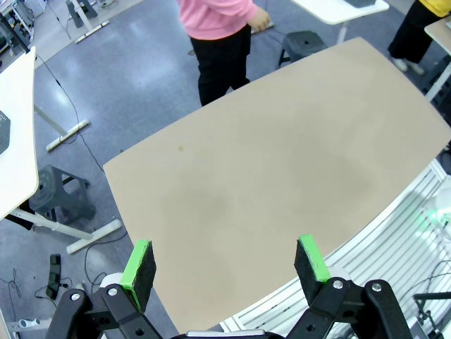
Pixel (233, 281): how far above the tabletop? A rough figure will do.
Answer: 0 inches
